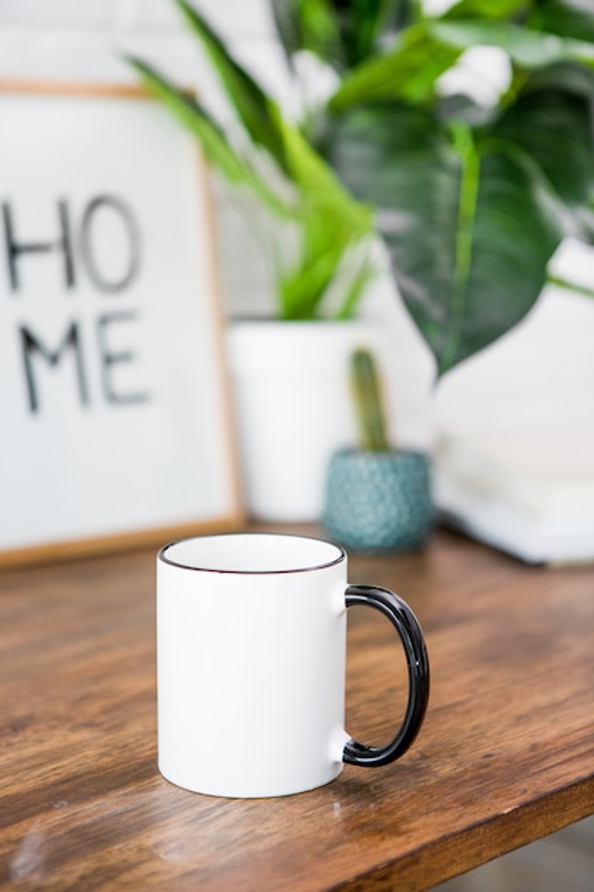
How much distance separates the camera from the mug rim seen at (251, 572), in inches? Somewhere near 28.9 inches.
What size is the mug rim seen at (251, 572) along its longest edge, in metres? It measures roughly 0.083 metres.
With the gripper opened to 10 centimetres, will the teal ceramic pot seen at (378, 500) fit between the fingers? Yes.
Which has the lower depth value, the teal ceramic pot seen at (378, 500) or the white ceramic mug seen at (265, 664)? Going with the white ceramic mug.
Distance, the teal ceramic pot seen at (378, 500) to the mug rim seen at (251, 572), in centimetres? The distance is about 38.1 centimetres.
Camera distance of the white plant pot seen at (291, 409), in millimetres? Somewhere near 1174 millimetres.
